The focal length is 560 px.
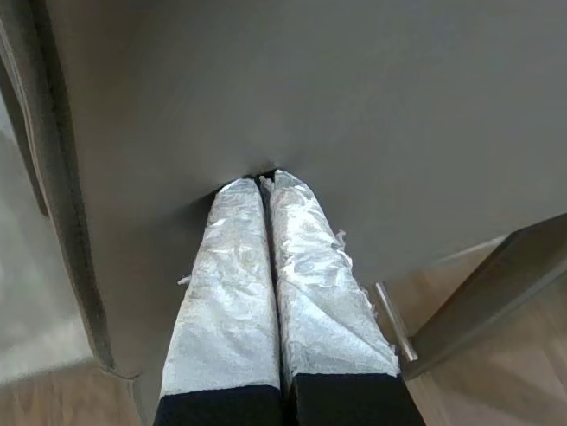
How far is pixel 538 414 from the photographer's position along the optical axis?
822mm

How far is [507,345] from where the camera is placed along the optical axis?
86.2 cm

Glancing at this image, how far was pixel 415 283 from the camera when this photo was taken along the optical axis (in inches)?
34.85

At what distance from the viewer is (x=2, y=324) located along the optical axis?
686 millimetres

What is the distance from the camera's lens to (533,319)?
89.4 centimetres

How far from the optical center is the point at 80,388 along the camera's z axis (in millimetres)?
673

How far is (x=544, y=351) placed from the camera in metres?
0.87

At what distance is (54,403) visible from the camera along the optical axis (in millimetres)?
655

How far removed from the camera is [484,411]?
80.3cm
